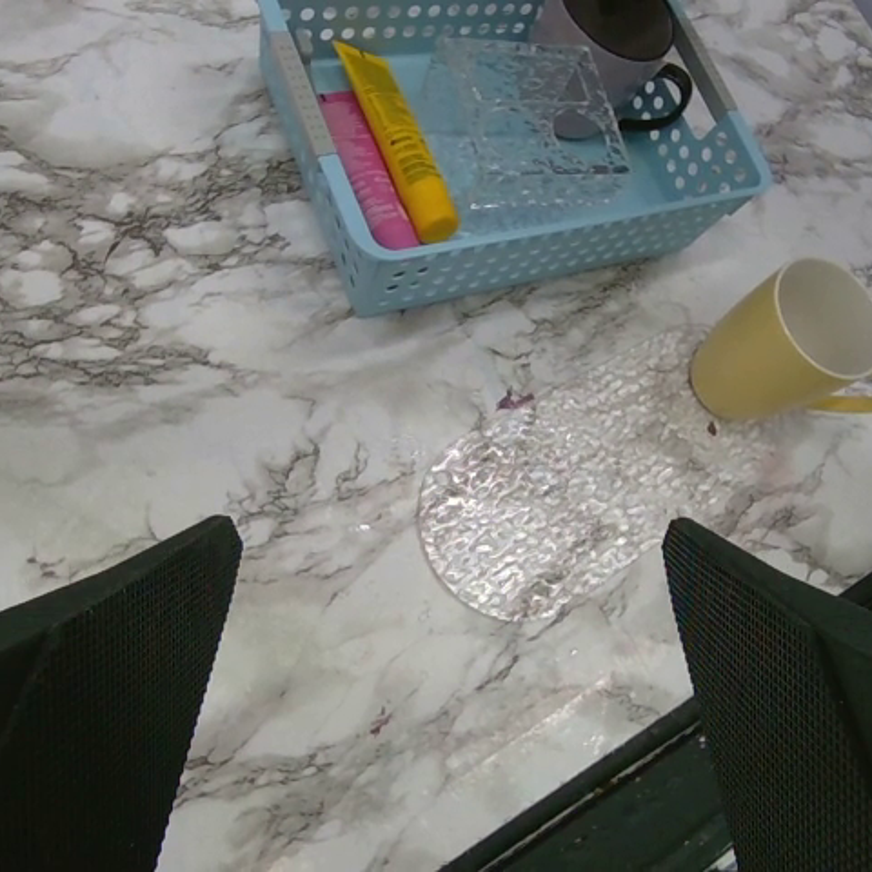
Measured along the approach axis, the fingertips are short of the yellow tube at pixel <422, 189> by 31.9 cm.
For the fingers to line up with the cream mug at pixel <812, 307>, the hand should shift 21.9 cm to the right.
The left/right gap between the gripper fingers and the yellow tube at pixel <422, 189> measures 3.0 cm to the left.
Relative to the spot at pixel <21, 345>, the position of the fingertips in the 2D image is lower.
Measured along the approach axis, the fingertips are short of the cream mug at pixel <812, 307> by 27.8 cm.
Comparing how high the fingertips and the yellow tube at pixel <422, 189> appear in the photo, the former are lower.
